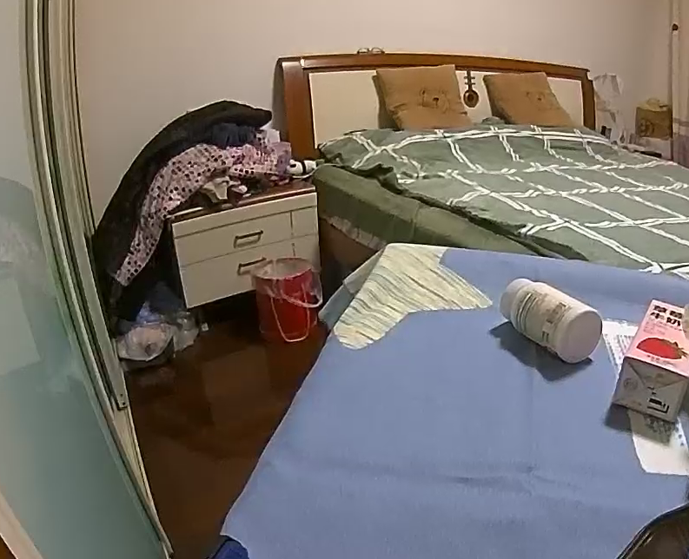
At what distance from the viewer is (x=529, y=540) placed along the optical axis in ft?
0.790

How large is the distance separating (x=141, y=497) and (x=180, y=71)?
1.783 m

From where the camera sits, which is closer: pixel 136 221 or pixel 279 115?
pixel 136 221

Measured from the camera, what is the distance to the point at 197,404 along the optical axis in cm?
170.8

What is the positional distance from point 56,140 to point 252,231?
2.960 ft

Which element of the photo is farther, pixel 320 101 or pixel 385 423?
pixel 320 101

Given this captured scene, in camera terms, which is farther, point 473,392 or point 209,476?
point 209,476

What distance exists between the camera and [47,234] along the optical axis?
0.778 meters

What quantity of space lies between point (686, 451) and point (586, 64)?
329.4 cm

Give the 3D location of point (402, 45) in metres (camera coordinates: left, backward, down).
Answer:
(-0.230, -2.498, -1.183)

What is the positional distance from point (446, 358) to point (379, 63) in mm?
2312

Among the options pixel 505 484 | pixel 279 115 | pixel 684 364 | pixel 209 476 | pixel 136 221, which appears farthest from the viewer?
pixel 279 115

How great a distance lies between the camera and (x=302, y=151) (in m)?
2.384

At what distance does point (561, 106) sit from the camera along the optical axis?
289.7cm

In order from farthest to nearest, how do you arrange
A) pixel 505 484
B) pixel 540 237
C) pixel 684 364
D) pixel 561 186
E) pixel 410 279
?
pixel 561 186, pixel 540 237, pixel 410 279, pixel 684 364, pixel 505 484

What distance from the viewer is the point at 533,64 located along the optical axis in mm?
2781

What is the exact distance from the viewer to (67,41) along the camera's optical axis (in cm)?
174.8

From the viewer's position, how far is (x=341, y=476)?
30.2cm

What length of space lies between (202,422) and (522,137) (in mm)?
1857

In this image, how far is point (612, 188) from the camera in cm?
182.8

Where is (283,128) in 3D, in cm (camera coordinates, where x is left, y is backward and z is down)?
(29.3, -236.0, -69.0)

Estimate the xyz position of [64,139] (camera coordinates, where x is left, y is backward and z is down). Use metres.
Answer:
(0.827, -1.380, -0.443)

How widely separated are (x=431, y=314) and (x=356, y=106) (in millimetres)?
2128
